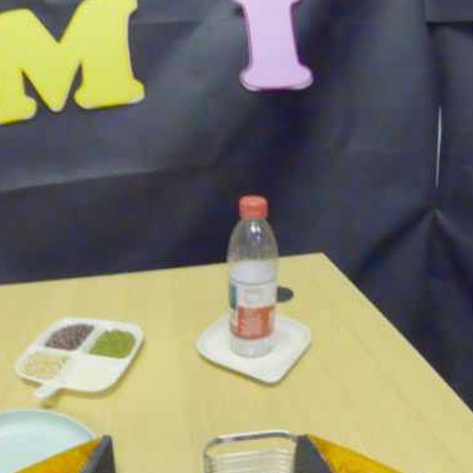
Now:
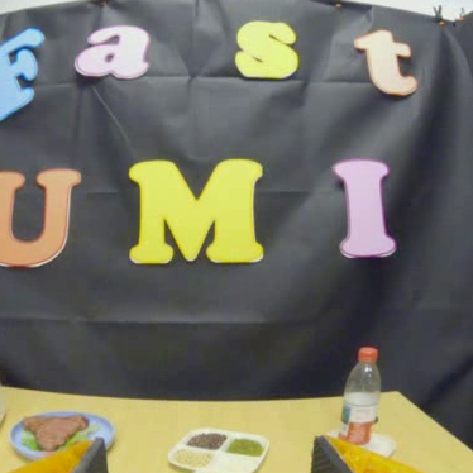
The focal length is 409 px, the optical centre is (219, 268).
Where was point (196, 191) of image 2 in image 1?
[57, 34]
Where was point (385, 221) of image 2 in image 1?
[297, 50]
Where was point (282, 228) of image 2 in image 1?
[166, 62]
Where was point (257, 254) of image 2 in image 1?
[136, 94]
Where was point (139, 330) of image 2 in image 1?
[7, 204]
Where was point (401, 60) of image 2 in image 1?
out of view
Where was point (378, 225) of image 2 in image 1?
[289, 54]
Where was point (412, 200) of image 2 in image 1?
[334, 31]
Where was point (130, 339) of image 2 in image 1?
[0, 216]
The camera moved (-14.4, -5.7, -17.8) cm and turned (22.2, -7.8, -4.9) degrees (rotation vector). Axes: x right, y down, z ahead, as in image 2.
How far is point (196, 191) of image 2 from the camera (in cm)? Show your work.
Match in image 1: (57, 34)
Lens distortion: too large to triangulate
Depth by eye ≈ 109.2 cm
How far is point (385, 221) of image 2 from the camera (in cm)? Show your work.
Match in image 1: (297, 50)
Lens distortion: too large to triangulate
Depth by eye ≈ 110.8 cm
